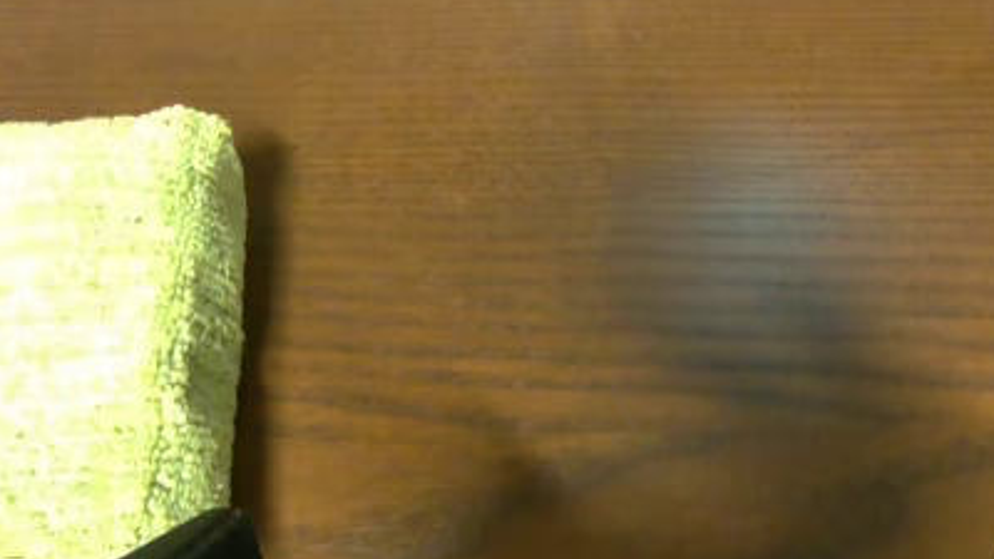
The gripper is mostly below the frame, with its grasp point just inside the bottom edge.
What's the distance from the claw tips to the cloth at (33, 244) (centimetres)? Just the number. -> 14.9
